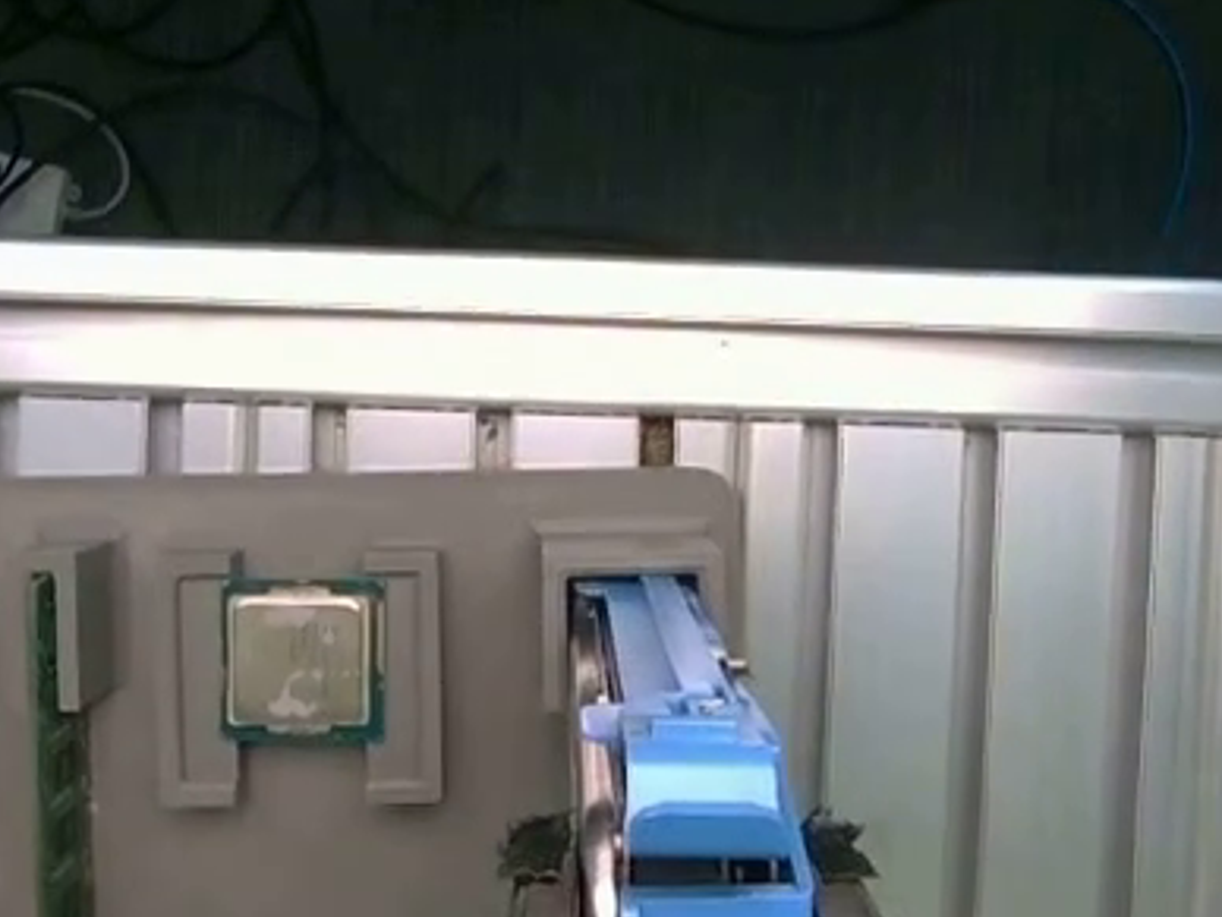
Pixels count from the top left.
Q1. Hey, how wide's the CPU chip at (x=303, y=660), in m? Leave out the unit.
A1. 0.036

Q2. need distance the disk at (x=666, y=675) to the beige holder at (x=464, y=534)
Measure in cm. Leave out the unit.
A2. 12.5

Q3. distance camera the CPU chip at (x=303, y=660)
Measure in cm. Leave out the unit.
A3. 28.3

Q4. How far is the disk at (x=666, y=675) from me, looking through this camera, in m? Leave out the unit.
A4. 0.178

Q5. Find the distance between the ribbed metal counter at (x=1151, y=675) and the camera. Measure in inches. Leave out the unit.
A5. 12.2

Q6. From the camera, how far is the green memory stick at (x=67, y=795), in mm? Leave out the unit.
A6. 280

